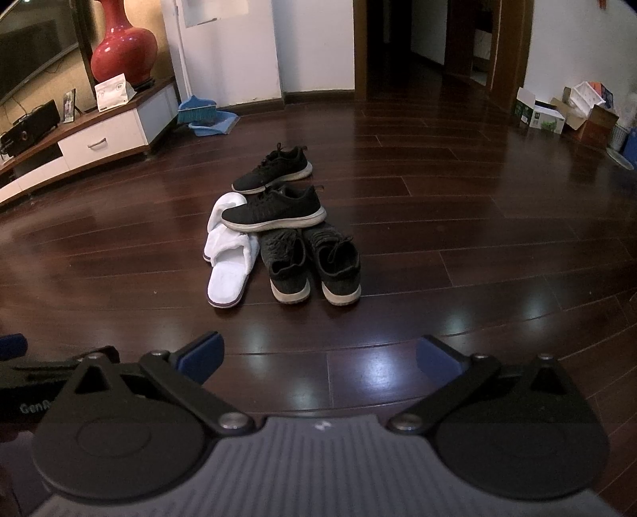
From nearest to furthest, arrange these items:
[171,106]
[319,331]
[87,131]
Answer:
[319,331] → [87,131] → [171,106]

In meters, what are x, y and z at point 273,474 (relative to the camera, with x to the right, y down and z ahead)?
(-0.008, 0.036, 0.040)

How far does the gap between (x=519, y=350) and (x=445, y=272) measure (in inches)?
9.95

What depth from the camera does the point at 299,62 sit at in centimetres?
131.5

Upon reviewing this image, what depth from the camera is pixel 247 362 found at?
0.525 m

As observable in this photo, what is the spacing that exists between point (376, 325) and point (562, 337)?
0.463m

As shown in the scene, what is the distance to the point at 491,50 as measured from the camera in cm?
145.9

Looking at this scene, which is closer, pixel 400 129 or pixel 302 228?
pixel 302 228

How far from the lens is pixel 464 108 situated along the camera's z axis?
1450 millimetres

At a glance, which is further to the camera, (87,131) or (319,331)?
(87,131)

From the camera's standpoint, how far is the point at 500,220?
0.756m

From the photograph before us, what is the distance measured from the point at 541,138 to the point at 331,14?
137.4 cm

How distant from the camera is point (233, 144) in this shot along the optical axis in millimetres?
1144

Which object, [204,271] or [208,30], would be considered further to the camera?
[208,30]

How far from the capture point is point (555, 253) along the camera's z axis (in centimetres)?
66.0

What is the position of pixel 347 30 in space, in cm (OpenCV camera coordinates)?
(15.1, -124.3, 118.5)

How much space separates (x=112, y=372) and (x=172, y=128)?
1606mm

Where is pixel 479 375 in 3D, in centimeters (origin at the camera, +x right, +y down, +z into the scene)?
(4.6, 3.2, 7.1)

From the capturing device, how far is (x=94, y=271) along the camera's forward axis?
697 millimetres

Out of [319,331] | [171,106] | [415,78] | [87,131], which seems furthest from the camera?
[415,78]

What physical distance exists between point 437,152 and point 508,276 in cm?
63.1

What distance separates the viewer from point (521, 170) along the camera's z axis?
96.4cm

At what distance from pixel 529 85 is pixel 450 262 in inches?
67.78
